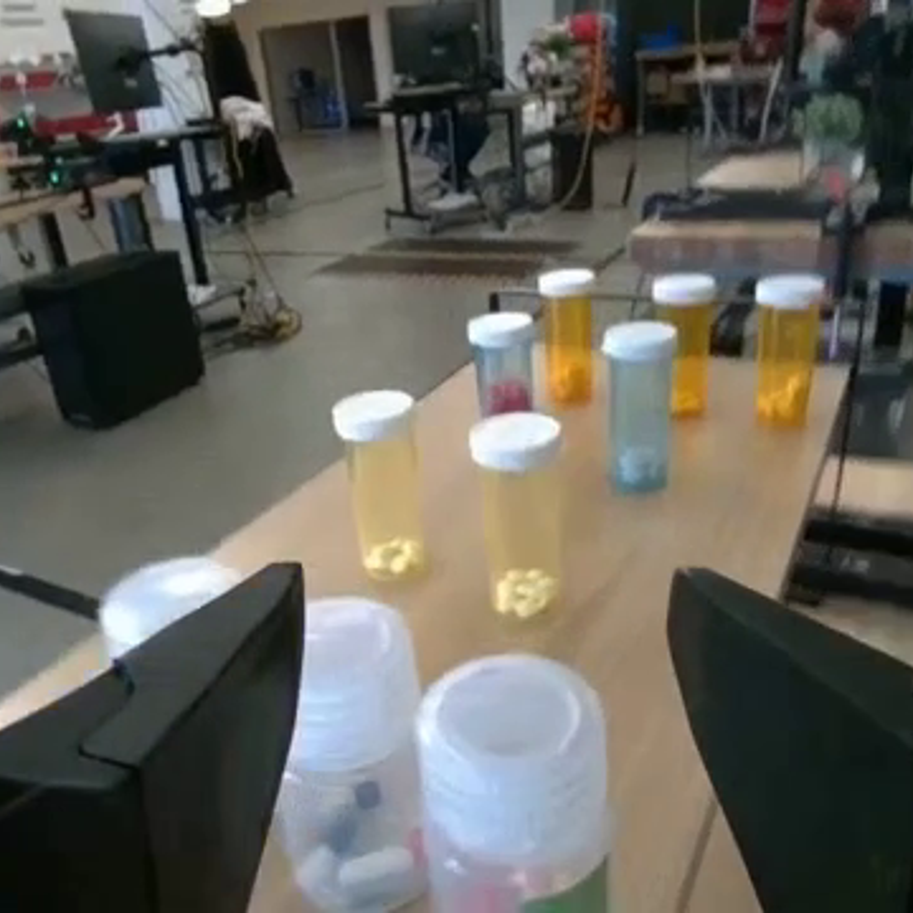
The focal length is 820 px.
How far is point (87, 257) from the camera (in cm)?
384.5
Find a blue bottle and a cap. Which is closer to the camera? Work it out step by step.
Blue bottle: pixel (640, 343), depth ≈ 29.8 cm
Cap: pixel (511, 440), depth ≈ 23.3 cm
Compare the depths: 23.3 < 29.8
Answer: cap
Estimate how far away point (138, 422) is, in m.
3.037
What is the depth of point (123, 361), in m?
2.996
